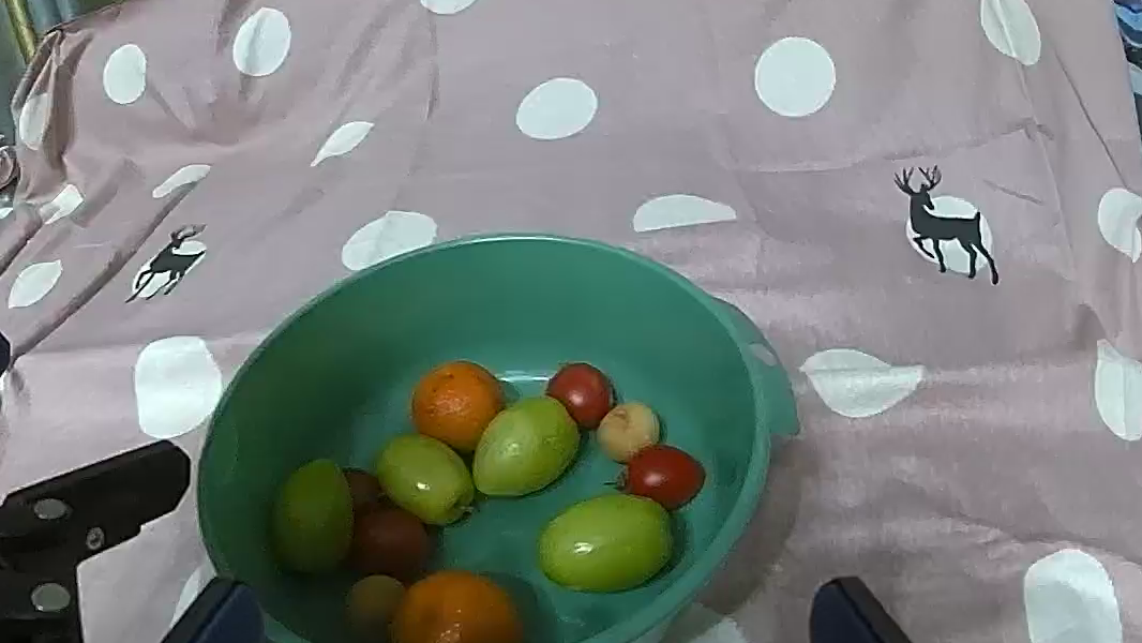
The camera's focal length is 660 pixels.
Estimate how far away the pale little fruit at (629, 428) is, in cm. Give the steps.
Physical size: about 2.8 cm
Endpoints: (600, 446), (655, 413)
Size in the image = sqrt((655 - 600)^2 + (446 - 413)^2) = 64 px
Depth = focal length * physical size / size in the image = 660 * 2.8 / 64 = 28.9 cm
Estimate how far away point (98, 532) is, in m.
0.112
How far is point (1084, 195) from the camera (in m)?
0.357
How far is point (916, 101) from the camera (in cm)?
40.9
